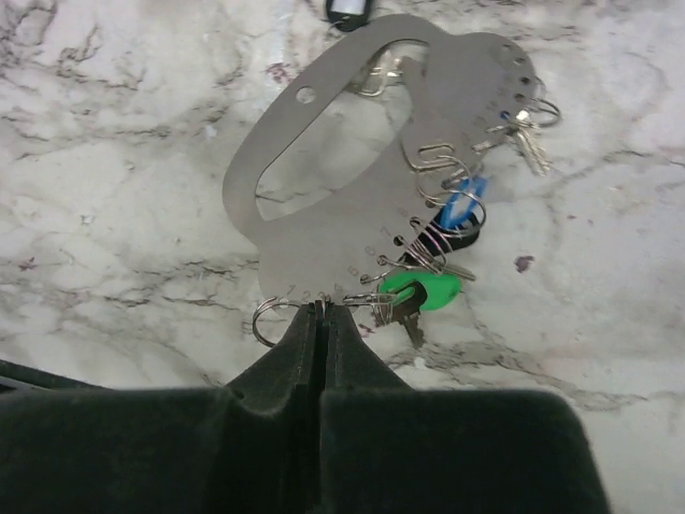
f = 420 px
From where this photo was taken, how far away is the surface at (654, 299)?
Answer:
20.0 cm
Distance from camera: which is greater, the surface at (53, 150) or the surface at (83, 428)?
Answer:
the surface at (53, 150)
Can you tell me whether the surface at (296, 189) or the surface at (305, 374) is closer to the camera?
Answer:
the surface at (305, 374)
